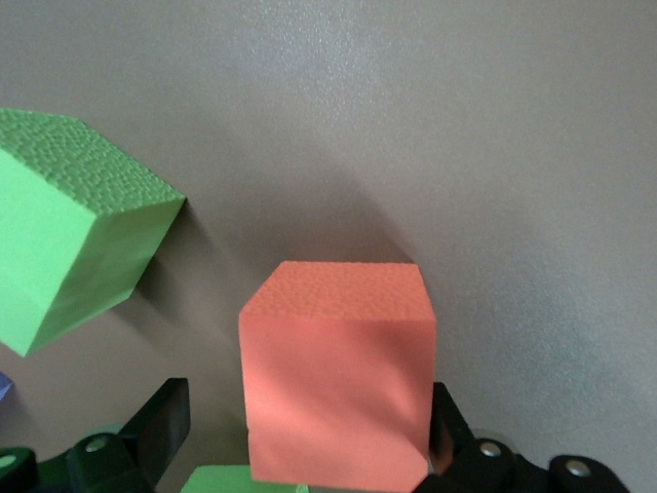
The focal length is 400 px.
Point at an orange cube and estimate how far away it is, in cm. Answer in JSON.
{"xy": [339, 369], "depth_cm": 11.7}
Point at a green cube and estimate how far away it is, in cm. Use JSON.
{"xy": [61, 247], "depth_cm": 11.4}
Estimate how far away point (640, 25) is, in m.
0.139
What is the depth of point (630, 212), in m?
0.153
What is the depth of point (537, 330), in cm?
16.9
